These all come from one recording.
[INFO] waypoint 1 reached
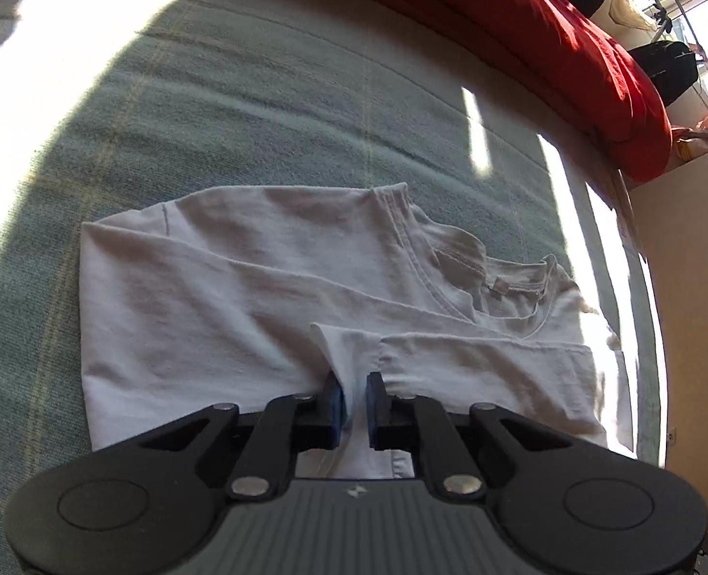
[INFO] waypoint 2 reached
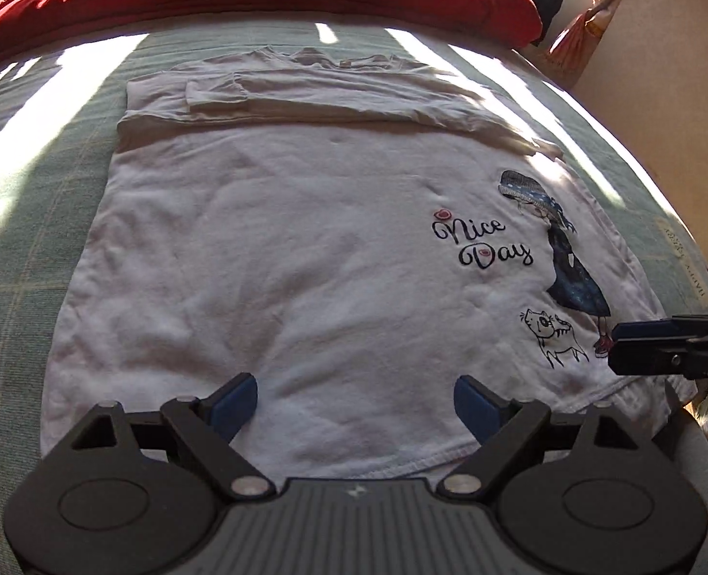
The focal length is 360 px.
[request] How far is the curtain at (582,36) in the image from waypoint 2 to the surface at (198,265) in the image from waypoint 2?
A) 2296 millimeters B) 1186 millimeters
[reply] A)
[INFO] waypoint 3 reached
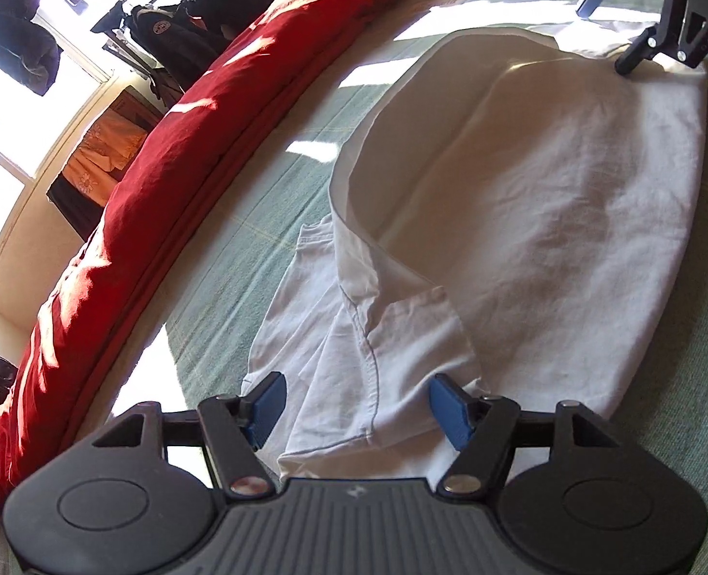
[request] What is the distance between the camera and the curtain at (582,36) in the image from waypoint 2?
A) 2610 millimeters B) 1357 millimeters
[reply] B)
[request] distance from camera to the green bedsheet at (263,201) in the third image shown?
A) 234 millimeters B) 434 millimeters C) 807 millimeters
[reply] B)
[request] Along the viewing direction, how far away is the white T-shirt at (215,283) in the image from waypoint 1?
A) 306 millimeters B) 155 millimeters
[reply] B)
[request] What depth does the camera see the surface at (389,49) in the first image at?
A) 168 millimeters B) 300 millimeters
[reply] B)
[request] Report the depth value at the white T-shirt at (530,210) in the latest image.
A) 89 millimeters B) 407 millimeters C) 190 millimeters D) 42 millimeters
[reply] C)
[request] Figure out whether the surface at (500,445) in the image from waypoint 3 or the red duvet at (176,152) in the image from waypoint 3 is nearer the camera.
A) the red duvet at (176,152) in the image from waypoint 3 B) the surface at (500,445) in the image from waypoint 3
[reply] B)
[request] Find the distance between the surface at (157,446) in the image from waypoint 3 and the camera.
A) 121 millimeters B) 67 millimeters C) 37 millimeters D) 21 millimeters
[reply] B)
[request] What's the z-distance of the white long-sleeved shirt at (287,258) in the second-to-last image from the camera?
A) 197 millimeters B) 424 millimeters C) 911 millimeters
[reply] A)
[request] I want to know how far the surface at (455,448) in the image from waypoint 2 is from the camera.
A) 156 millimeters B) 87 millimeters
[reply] A)
